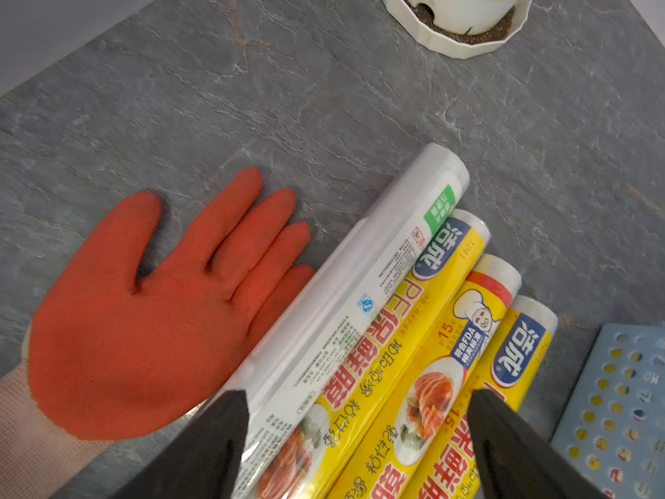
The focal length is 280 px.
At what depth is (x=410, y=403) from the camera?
0.18m

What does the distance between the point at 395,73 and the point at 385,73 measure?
10 mm

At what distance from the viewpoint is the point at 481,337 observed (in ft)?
0.62

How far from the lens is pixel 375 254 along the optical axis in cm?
17.5

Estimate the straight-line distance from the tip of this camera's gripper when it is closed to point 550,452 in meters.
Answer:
0.06

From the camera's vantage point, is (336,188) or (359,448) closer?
(359,448)

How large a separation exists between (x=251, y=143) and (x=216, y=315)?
119mm

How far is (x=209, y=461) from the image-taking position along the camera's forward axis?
0.279 ft

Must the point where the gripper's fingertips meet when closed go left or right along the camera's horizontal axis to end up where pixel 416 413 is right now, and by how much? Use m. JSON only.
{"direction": "right", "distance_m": 0.047}

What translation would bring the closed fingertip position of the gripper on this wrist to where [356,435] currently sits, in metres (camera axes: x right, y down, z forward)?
(0.008, 0.057, 0.076)

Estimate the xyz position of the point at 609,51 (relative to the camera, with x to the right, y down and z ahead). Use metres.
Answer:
(0.320, -0.214, 0.297)

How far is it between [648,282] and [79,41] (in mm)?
543

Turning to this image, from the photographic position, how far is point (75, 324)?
178 mm

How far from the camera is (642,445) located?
18.5cm

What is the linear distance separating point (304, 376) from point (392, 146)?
180 millimetres

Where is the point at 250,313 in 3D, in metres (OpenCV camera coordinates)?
(-0.054, 0.040, 0.193)

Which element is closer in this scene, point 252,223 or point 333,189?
point 252,223

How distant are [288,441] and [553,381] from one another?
236 millimetres

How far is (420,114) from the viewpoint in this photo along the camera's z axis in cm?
24.3

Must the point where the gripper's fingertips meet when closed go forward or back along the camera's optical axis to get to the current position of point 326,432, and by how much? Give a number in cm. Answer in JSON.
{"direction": "forward", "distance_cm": 7.5}

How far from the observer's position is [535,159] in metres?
0.26

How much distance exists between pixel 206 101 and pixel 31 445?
22.7 cm

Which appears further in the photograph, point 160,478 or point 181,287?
point 181,287

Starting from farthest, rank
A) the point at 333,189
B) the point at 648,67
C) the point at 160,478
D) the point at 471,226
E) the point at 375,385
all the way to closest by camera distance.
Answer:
the point at 648,67 → the point at 333,189 → the point at 471,226 → the point at 375,385 → the point at 160,478

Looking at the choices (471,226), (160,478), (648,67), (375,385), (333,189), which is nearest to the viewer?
(160,478)

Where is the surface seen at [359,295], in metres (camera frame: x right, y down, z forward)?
(0.018, 0.027, 0.172)

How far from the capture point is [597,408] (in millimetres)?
216
